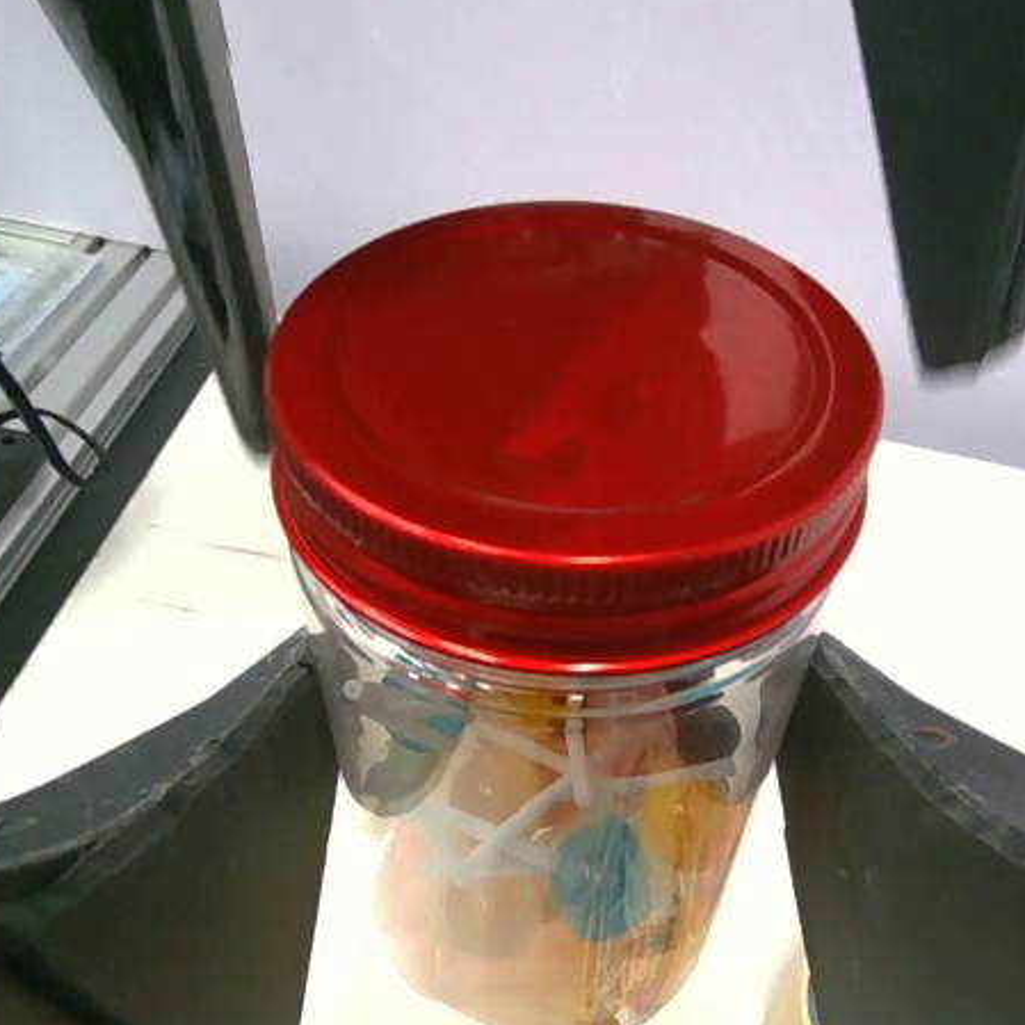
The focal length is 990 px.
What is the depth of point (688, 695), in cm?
9.5
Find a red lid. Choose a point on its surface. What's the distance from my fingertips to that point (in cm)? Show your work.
Where the fingertips would meet: at (563, 645), depth ≈ 14.9 cm
Red lid: at (574, 386), depth ≈ 9.6 cm
Ahead = object depth - fingertip depth = 9.6 - 14.9 = -5.3 cm
Right of the fingertips ≈ 0.1 cm
Down from the fingertips ≈ -3.1 cm
Total distance = sqrt(ahead^2 + right^2 + down^2) = sqrt((-5.3)^2 + 0.1^2 + (-3.1)^2) = 6.1 cm
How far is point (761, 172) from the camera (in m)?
0.592
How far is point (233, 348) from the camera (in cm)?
11.4
